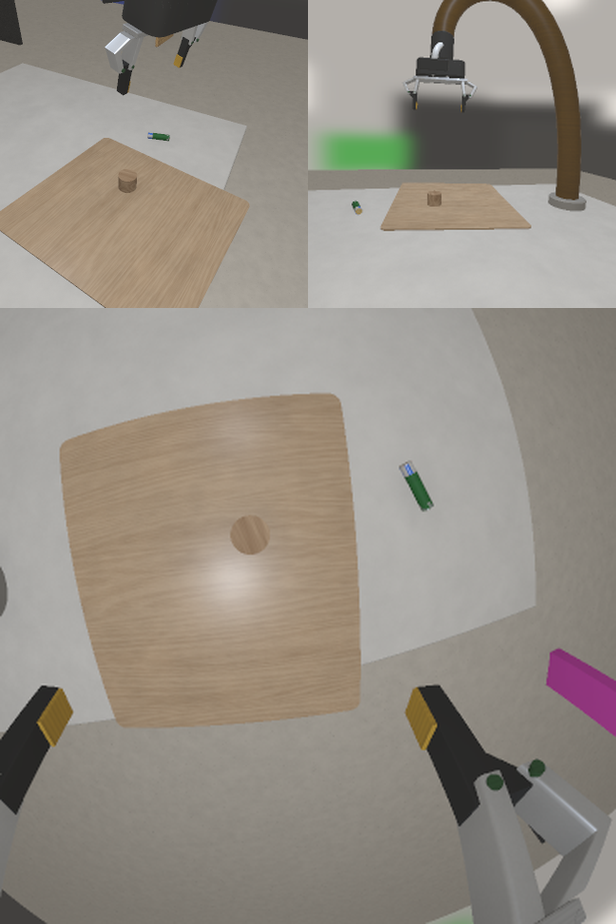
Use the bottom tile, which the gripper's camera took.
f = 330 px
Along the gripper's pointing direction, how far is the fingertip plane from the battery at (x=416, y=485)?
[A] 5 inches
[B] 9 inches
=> [B]
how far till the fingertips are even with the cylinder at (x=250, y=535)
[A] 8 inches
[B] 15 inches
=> [A]
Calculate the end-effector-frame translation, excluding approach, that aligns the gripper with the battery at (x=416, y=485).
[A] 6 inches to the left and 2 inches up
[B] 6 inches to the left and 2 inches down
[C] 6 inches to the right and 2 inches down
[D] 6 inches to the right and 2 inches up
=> [D]
